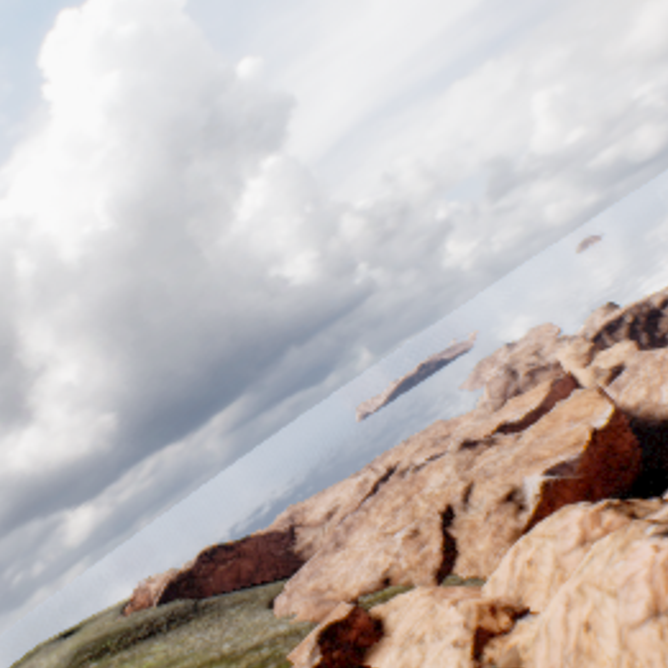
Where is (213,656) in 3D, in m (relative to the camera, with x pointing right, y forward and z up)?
(-10.64, 67.80, -26.97)

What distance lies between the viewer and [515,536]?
6845 centimetres

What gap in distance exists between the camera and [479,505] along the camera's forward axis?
257 feet

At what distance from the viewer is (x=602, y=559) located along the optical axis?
40264 mm

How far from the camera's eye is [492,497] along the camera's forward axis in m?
73.4

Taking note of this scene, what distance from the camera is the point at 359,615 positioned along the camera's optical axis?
61265mm

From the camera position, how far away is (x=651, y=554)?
38053 mm

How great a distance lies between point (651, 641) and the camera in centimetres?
3611

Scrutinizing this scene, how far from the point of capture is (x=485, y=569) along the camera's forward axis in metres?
68.5

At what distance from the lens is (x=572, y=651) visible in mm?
39568
